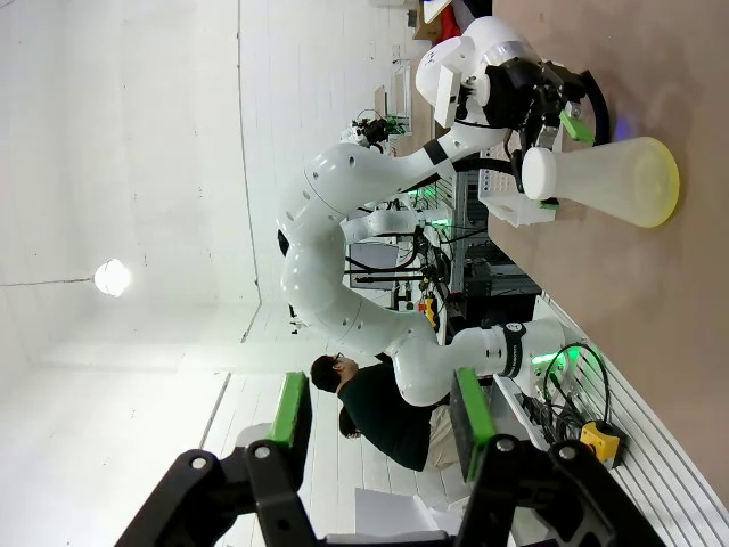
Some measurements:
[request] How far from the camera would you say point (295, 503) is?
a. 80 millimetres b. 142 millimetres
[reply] a
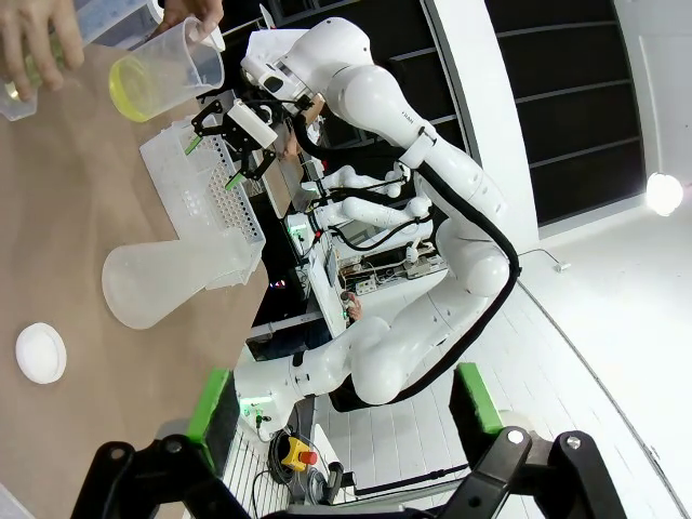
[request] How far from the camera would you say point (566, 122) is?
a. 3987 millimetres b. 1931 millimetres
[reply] a
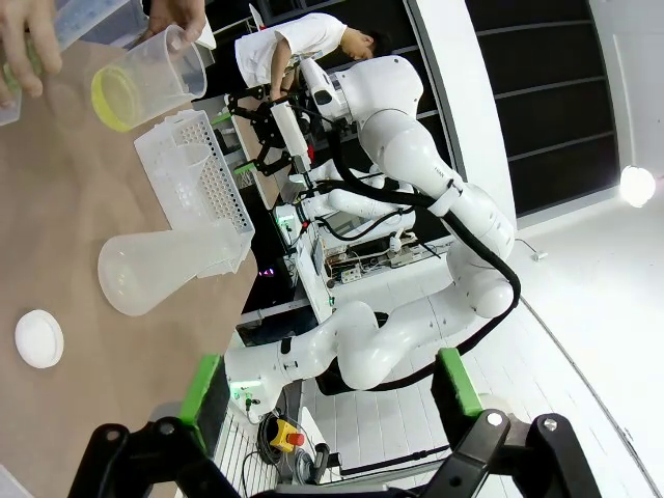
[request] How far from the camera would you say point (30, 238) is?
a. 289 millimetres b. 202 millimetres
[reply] a
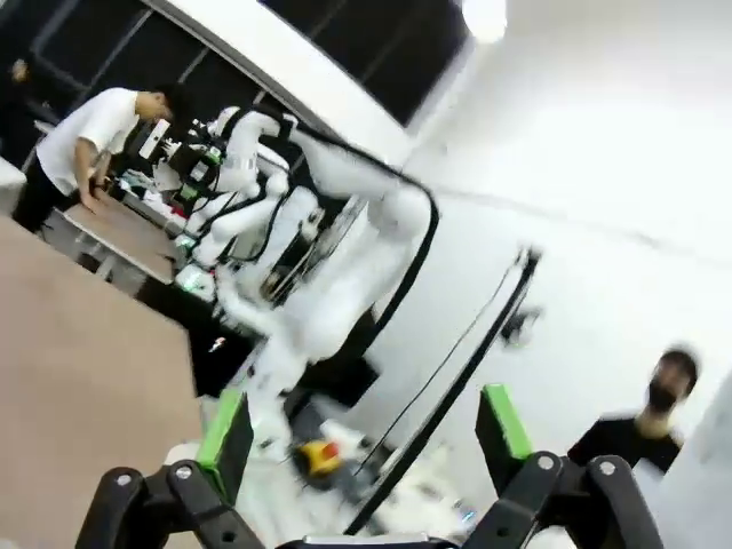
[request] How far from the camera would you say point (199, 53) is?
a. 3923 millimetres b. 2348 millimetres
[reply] a
